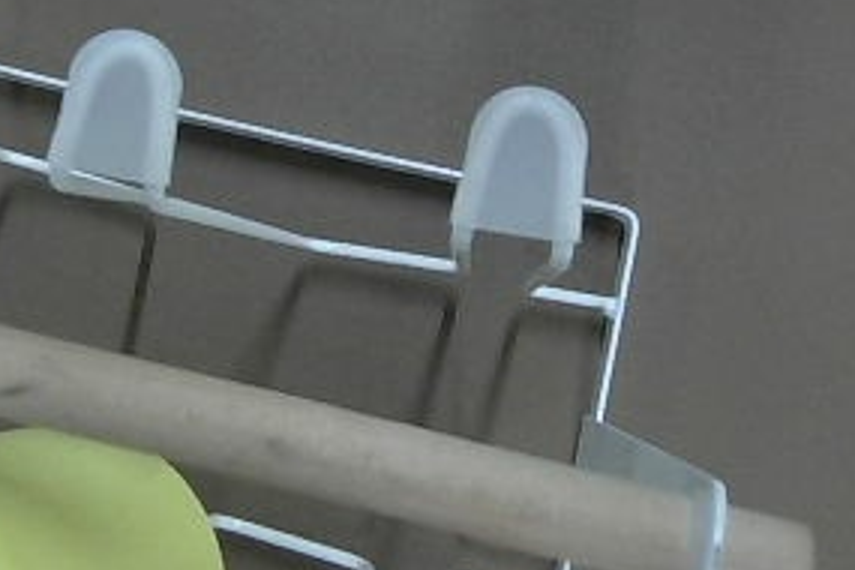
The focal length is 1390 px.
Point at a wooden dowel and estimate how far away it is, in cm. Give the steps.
Location: (7, 376)
Endpoints: (31, 422), (51, 341)
Span in pixels = √((51 - 31)² + (422 - 341)²) = 83 px
Real span ≈ 1.2 cm
Depth = focal length × real span / span in pixels = 1390 × 1.2 / 83 = 20.1 cm
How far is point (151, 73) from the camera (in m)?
0.231
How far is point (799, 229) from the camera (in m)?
0.378
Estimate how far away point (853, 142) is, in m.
0.381
